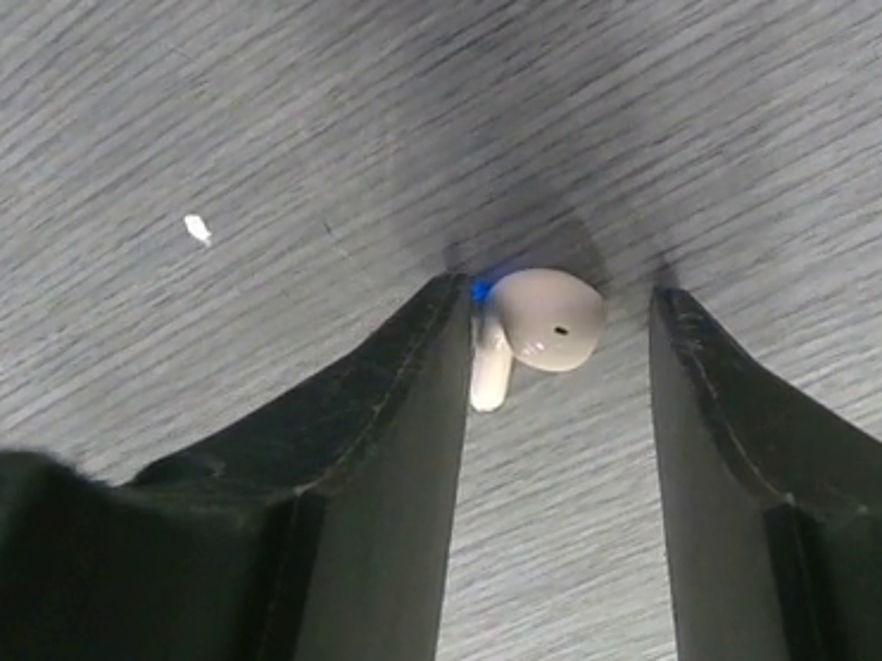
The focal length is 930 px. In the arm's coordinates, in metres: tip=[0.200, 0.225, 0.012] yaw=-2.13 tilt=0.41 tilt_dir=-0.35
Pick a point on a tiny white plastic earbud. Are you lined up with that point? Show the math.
Tiny white plastic earbud: at (540, 317)
Going straight down, the gripper lands at: (557, 314)
Offset right in the picture ≈ -0.003 m
Offset up in the picture ≈ -0.002 m
Picture right, in the arm's axes = (cos(yaw), sin(yaw)) = (cos(-2.13), sin(-2.13)) = (-0.531, -0.848)
Picture up, in the arm's axes = (-sin(yaw), cos(yaw)) = (0.848, -0.531)
Move = offset right × picture right + offset up × picture up = -0.003 × (-0.531, -0.848) + (-0.002) × (0.848, -0.531) = (0.000, 0.004) m
Goal = tip + move = (0.200, 0.225) + (0.000, 0.004) = (0.200, 0.229) m
Length of the move = √(0.000² + 0.004²) = 0.004 m
Lined up (within 0.02 m)? 0.004 < 0.02, so yes
